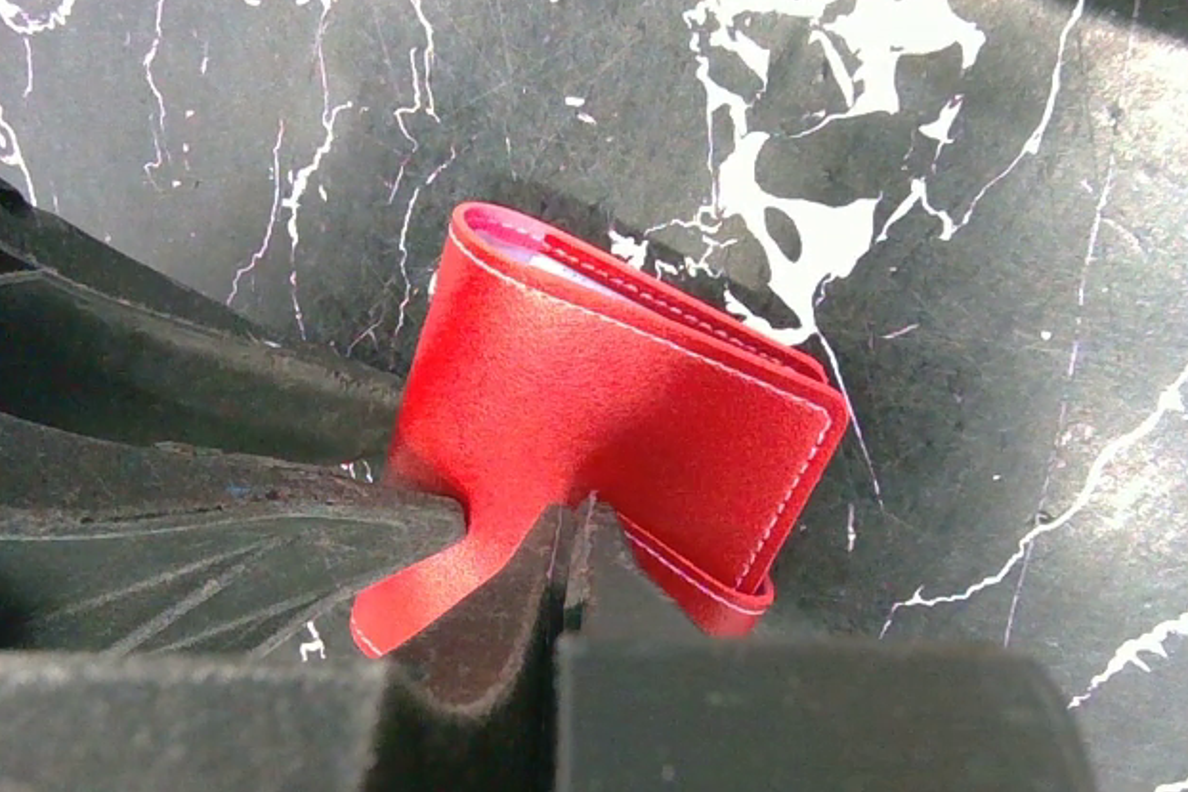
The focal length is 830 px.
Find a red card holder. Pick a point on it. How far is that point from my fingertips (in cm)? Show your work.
Where the fingertips would meet: pixel (574, 520), depth ≈ 14.9 cm
Red card holder: pixel (591, 386), depth ≈ 14.5 cm
Ahead = object depth - fingertip depth = 14.5 - 14.9 = -0.4 cm
Right of the fingertips ≈ 0.3 cm
Down from the fingertips ≈ -2.4 cm
Total distance = sqrt(ahead^2 + right^2 + down^2) = sqrt((-0.4)^2 + 0.3^2 + (-2.4)^2) = 2.5 cm
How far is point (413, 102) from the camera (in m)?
0.156
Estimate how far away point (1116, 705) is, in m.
0.146
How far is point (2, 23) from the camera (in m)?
0.187
